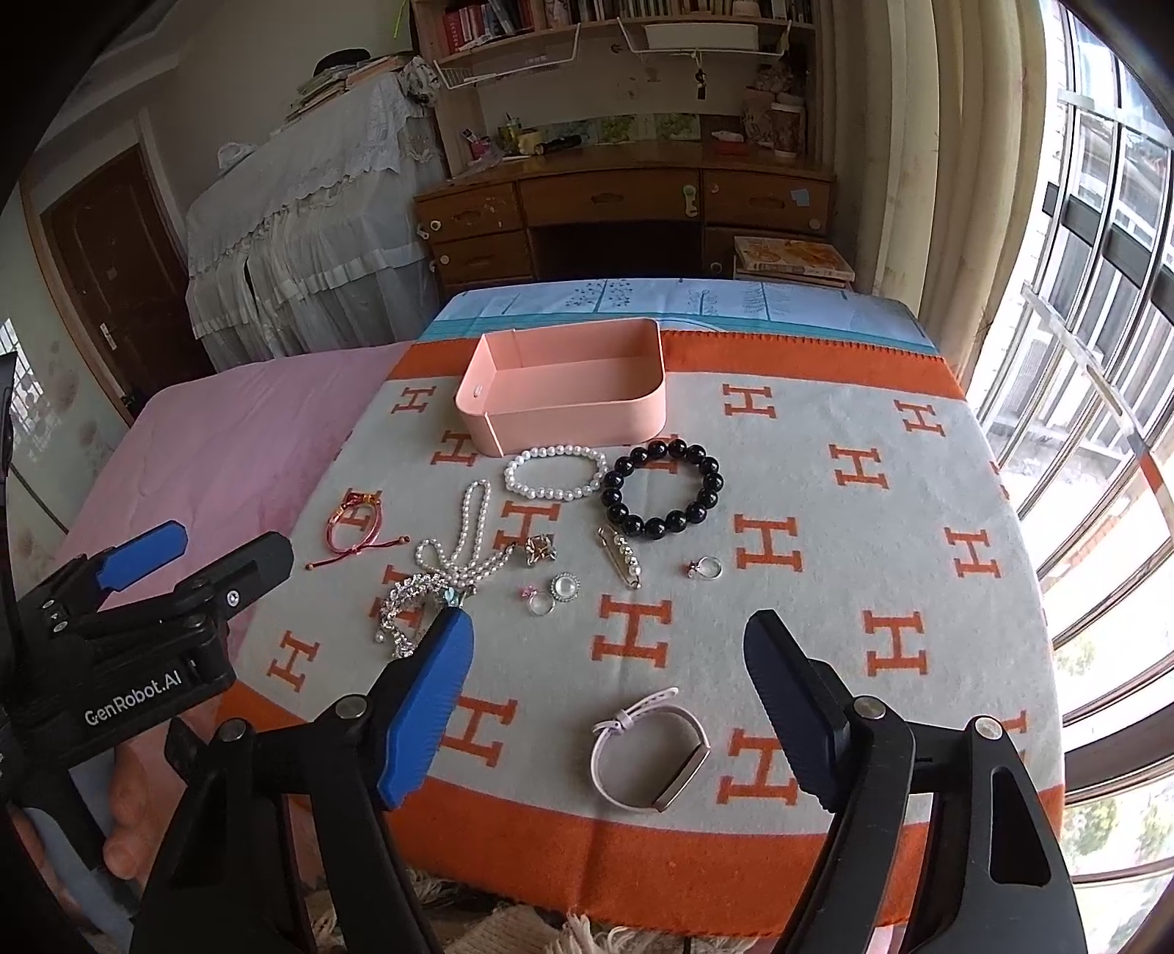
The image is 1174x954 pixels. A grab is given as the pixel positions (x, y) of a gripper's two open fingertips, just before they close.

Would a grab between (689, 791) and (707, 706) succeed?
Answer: No

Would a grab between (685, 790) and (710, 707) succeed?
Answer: No

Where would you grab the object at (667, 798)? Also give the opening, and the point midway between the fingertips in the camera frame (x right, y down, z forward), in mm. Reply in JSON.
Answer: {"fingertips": [[655, 736], [741, 773]], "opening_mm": 54, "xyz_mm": [51, 139, 220]}

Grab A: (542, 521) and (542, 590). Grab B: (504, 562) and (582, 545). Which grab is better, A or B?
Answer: B

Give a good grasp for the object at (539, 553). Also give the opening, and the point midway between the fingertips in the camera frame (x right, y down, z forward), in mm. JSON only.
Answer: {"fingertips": [[512, 553], [575, 550]], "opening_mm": 46, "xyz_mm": [-45, 33, 316]}

